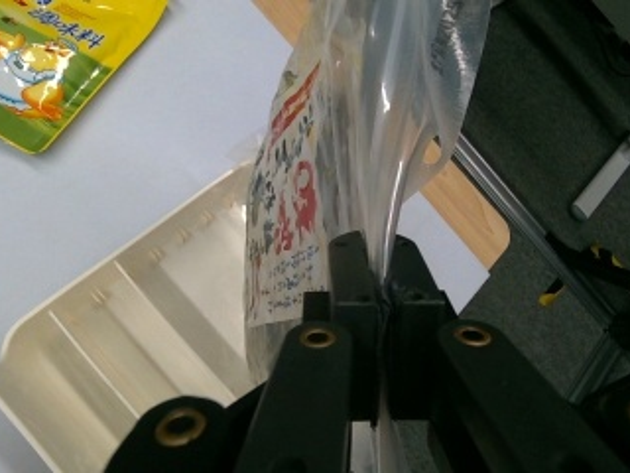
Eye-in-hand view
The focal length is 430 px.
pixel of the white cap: white cap not found
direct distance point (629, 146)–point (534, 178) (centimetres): 46
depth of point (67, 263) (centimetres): 34
